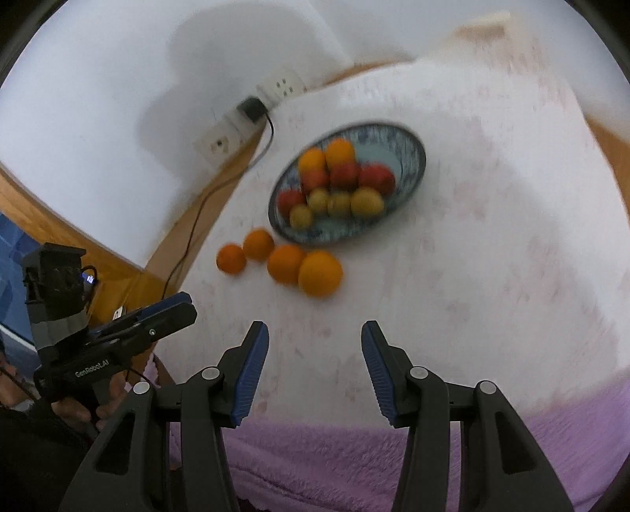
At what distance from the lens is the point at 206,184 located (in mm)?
495

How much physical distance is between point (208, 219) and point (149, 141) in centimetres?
23.6

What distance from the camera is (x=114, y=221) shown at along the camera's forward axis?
16.63 inches

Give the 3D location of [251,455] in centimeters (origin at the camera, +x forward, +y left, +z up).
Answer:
(13.9, 4.8, -14.6)

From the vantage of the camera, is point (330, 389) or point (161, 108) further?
point (161, 108)

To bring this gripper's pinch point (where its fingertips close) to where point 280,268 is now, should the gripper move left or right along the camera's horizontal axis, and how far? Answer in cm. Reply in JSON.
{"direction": "left", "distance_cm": 3.0}

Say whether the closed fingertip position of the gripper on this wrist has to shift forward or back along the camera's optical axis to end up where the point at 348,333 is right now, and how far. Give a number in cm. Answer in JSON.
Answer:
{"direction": "forward", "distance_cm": 4.3}

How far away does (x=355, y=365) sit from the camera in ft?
0.516

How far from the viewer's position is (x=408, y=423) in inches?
2.49

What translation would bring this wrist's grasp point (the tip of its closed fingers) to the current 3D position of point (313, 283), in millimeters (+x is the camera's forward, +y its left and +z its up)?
(47, 2, 22)

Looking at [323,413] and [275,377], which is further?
[275,377]

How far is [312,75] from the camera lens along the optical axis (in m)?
0.434

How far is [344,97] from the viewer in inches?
13.23

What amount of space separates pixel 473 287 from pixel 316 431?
0.472 feet

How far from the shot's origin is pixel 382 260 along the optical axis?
184 mm

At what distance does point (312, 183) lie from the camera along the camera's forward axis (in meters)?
0.230

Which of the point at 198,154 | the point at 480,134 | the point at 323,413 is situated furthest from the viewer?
the point at 198,154

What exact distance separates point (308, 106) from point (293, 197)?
0.257 metres

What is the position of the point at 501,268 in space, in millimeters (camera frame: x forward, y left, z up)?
(129, -126, -3)

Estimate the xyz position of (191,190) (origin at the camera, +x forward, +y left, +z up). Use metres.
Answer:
(0.488, 0.280, 0.168)

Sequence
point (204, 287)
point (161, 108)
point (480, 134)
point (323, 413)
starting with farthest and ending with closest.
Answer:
point (161, 108), point (204, 287), point (480, 134), point (323, 413)

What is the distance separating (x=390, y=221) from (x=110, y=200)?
0.572 metres

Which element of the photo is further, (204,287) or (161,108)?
(161,108)

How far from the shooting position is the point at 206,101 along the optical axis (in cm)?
38.0

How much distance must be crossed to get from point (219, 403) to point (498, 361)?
0.486ft

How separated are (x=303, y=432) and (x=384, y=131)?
29.6 cm

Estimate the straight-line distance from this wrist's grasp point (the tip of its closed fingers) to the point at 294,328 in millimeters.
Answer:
75
